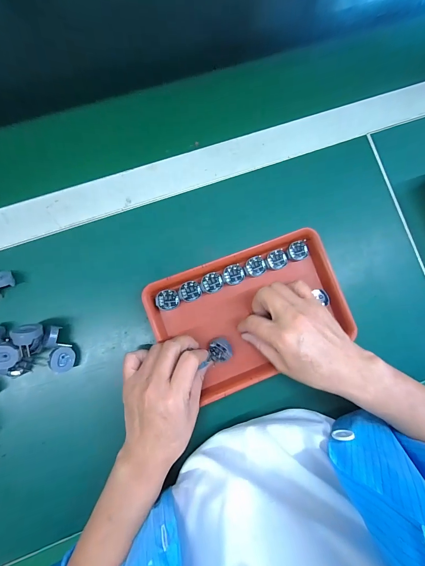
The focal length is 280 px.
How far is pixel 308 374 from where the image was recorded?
0.28 meters

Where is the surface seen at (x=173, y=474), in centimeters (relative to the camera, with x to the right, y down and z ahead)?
(-4.6, 22.4, 32.2)

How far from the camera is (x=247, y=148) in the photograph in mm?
382

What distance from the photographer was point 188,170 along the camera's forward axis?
0.37 meters

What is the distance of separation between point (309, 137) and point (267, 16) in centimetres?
50.0

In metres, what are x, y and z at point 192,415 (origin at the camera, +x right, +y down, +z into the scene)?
(-0.021, 0.144, 0.300)

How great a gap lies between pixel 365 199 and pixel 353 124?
0.11m

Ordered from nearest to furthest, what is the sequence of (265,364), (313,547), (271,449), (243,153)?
(313,547) → (271,449) → (265,364) → (243,153)

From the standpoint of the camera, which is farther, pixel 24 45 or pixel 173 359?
pixel 24 45

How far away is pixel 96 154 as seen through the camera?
0.45 metres

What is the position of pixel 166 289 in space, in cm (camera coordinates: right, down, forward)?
(-5.7, 0.9, 34.1)

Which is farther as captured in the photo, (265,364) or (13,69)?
(13,69)

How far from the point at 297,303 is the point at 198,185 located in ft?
0.67

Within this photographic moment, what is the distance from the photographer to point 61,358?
32.0cm

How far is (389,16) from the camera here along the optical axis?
1.365 ft

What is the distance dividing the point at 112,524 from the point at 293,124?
0.52m

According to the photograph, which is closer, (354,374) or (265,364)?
(354,374)

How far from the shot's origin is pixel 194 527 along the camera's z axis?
0.805 ft

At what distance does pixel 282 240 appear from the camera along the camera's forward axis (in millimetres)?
358

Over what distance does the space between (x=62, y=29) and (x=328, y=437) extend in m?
0.95

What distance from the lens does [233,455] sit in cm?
28.3

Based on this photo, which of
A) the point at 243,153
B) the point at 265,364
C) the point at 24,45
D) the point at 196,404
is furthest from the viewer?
the point at 24,45

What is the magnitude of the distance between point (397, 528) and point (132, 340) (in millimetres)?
287
